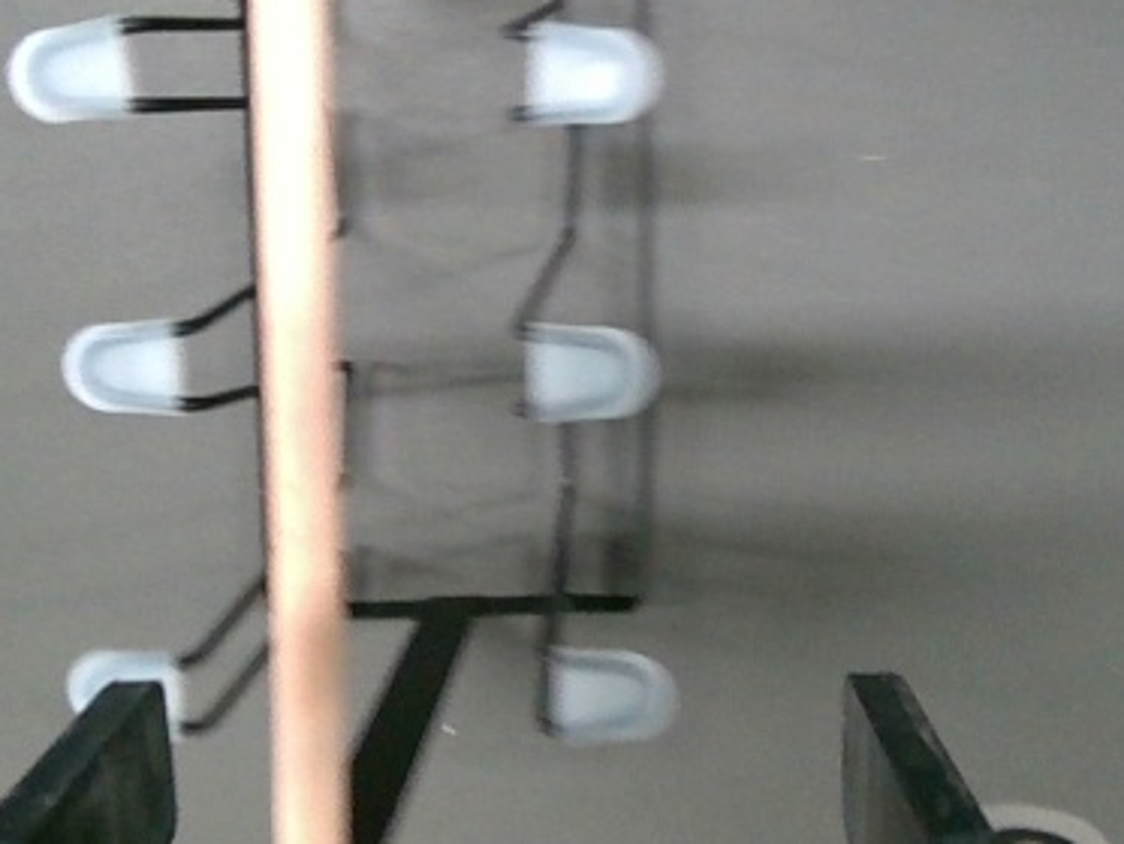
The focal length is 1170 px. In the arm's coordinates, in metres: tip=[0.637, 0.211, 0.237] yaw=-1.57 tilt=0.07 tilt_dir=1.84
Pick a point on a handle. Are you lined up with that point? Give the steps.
Handle: at (299, 363)
Where the gripper would land: (600, 420)
Error right in the image ~ -0.048 m
Error up in the image ~ 0.046 m
Image right, in the arm's axes = (cos(yaw), sin(yaw)) = (cos(-1.57), sin(-1.57)) = (0.001, -1.000)
Image up, in the arm's axes = (-sin(yaw), cos(yaw)) = (1.000, 0.001)
Move = error right * image right + error up * image up = -0.048 * (0.001, -1.000) + 0.046 * (1.000, 0.001) = (0.046, 0.048) m
Target = tip + move = (0.637, 0.211) + (0.046, 0.048) = (0.683, 0.259) m
Distance to move = sqrt(0.046**2 + 0.048**2) = 0.066 m
Lined up (within 0.02 m)? 0.066 >= 0.02, so no
